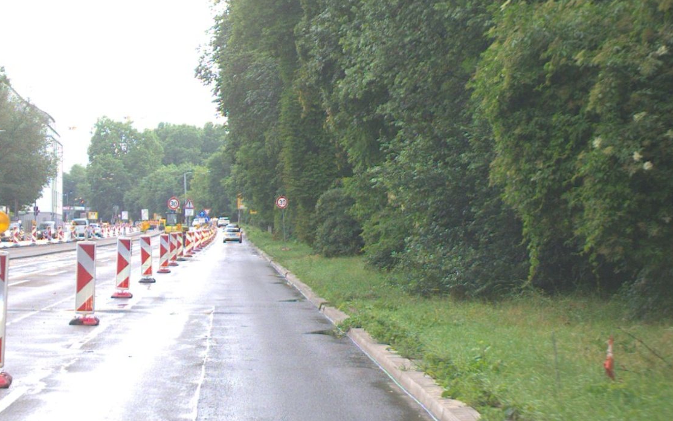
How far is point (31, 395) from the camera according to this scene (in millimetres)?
17900

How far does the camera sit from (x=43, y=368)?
2120 cm

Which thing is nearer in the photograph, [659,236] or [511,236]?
[659,236]

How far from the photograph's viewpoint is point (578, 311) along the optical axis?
94.3ft

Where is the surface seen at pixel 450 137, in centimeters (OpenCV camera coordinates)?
(194, -122, 3516)

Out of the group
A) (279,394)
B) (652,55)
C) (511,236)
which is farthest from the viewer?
(511,236)

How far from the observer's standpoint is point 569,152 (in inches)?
1025

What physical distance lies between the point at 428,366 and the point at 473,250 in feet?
43.7

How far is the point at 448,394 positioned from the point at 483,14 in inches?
569

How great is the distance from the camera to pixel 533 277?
32.9m

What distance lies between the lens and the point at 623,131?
83.2 ft

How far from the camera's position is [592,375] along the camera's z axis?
18453 mm

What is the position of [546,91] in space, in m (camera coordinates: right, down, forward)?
(2.64, -1.49, 26.20)

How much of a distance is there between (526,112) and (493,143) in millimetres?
5950

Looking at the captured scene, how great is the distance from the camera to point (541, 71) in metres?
26.1

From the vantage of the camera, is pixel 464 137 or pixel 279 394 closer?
pixel 279 394

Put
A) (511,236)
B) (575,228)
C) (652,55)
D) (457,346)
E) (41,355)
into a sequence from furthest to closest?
(511,236) → (575,228) → (652,55) → (41,355) → (457,346)

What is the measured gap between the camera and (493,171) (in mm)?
33190

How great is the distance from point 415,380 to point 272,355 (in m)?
4.09

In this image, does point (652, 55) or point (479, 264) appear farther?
point (479, 264)

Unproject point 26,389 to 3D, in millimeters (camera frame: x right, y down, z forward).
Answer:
(-2886, 1660, 19172)

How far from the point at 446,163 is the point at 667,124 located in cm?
998

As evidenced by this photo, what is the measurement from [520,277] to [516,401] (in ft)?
55.8
